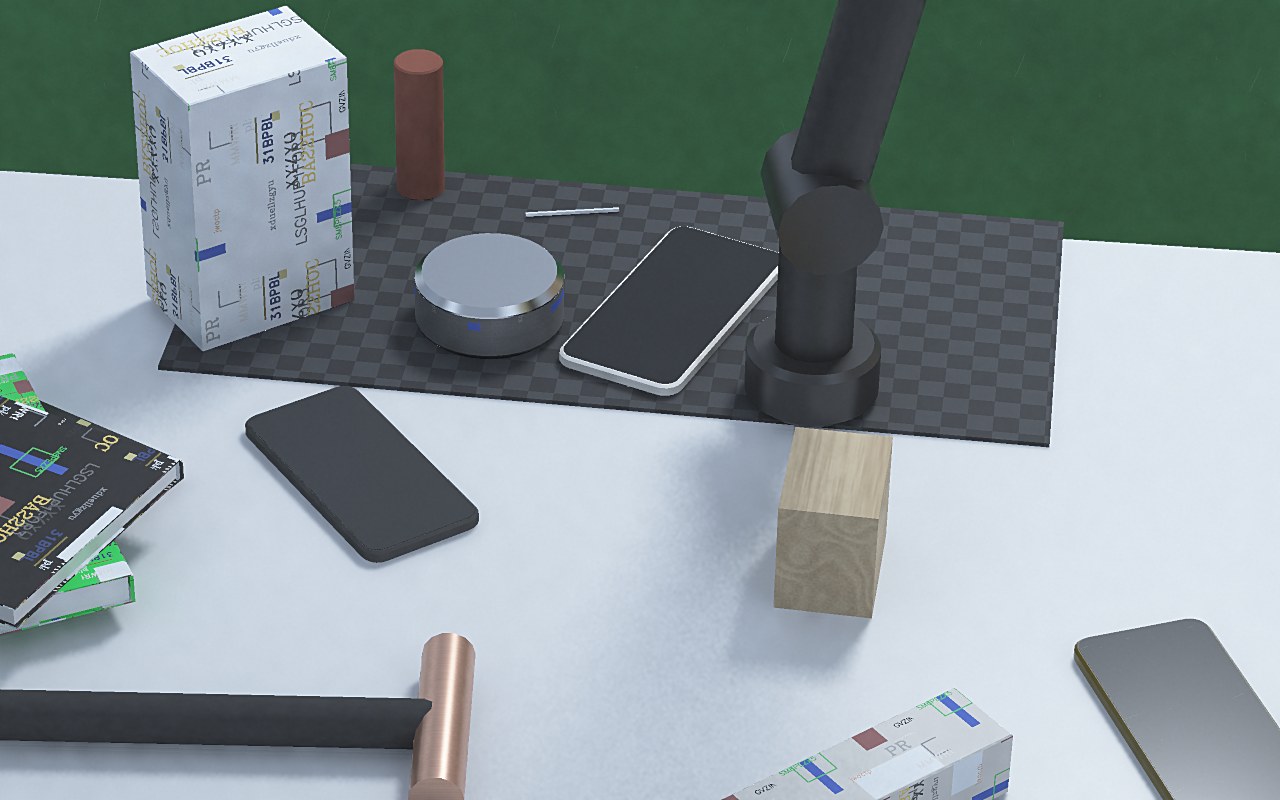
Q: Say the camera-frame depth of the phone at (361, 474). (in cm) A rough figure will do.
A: 202 cm
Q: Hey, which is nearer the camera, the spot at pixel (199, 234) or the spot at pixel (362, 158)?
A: the spot at pixel (199, 234)
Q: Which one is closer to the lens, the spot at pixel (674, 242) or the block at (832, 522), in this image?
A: the block at (832, 522)
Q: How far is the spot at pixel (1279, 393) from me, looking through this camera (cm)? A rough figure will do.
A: 211 cm
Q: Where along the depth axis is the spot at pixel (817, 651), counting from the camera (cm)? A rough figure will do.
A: 192 cm
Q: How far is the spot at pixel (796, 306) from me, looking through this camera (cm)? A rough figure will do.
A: 205 cm
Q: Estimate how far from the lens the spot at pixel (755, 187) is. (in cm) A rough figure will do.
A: 266 cm
